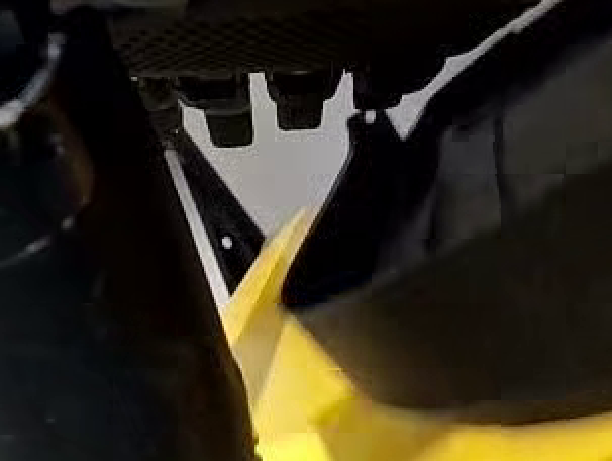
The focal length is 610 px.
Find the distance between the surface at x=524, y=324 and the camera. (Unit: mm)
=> About 112 millimeters from the camera.
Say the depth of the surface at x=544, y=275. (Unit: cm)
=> 11.0 centimeters, roughly.
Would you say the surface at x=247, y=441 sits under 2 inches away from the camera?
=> No.
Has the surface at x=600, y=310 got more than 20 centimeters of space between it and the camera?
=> No.
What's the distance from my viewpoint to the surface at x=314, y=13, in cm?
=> 6.4 centimeters.
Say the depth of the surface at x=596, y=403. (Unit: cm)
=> 11.0 centimeters from the camera.
